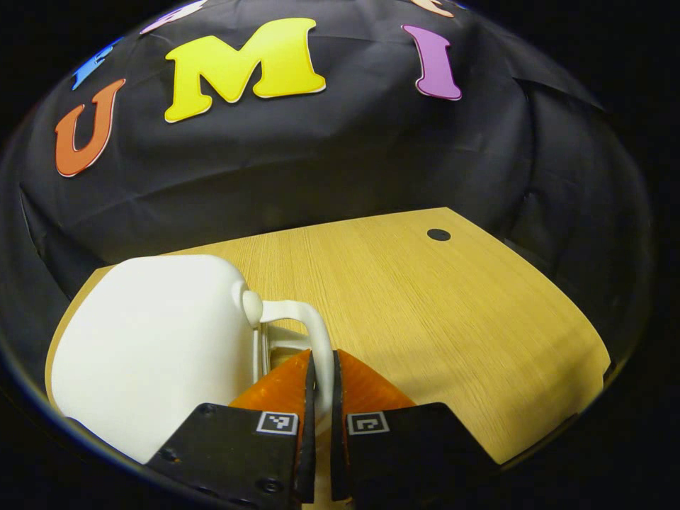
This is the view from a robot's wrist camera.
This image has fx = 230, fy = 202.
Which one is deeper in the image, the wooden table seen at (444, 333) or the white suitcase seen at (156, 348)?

The wooden table

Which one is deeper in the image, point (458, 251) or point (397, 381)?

Point (458, 251)

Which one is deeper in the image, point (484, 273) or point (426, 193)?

Point (426, 193)

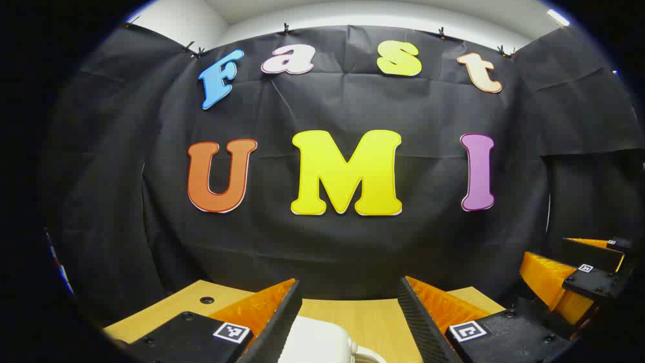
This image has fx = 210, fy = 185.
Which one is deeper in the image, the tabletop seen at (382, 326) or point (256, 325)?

The tabletop seen at (382, 326)

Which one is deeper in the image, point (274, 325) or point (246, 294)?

Point (246, 294)

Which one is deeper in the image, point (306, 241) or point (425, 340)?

Point (306, 241)

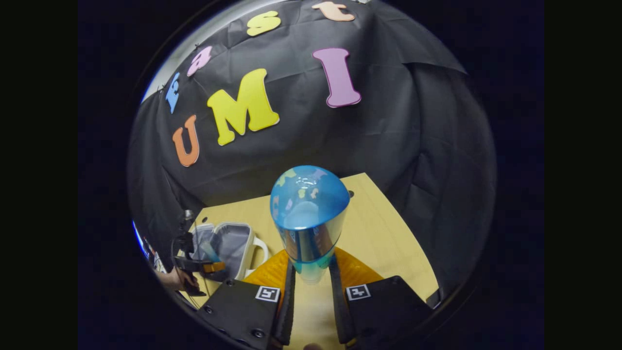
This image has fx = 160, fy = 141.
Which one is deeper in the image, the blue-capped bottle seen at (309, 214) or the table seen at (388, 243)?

The table

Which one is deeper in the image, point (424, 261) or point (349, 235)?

Point (349, 235)

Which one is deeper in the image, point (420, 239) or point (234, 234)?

Point (420, 239)

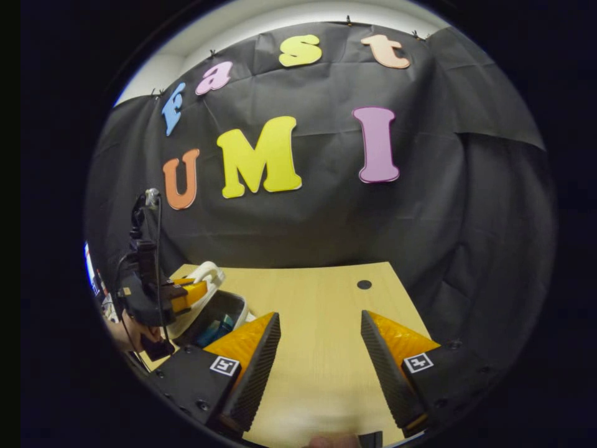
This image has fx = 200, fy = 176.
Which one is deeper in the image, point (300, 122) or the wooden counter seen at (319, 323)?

Point (300, 122)

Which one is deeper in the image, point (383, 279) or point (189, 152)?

Point (189, 152)

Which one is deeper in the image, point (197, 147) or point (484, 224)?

Point (197, 147)

